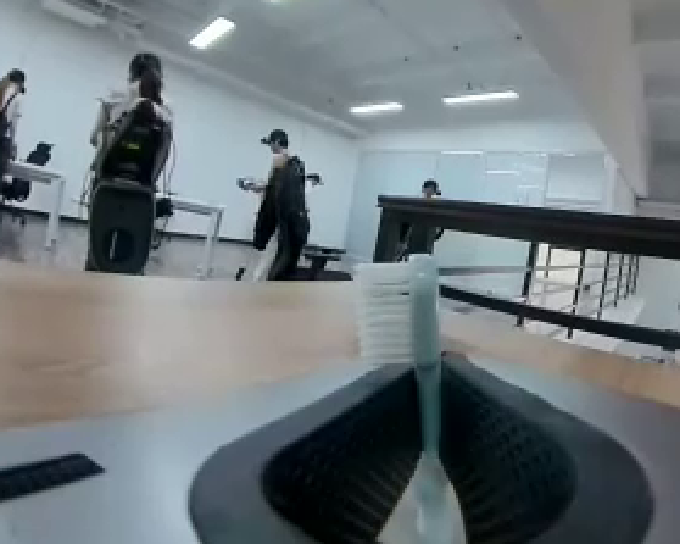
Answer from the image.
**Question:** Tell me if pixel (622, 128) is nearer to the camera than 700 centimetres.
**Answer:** Yes

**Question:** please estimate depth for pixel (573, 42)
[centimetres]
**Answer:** 179.9 centimetres

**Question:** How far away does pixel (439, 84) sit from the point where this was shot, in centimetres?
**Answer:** 606.0 centimetres

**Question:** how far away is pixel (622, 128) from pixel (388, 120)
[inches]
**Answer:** 170.1 inches

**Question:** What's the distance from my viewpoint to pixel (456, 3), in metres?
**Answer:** 3.705 metres

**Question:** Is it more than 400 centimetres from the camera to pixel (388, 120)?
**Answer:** Yes

